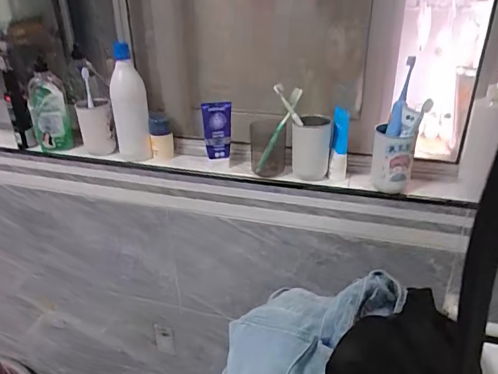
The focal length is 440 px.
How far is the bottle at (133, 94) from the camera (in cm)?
99.2
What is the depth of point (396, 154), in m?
0.808
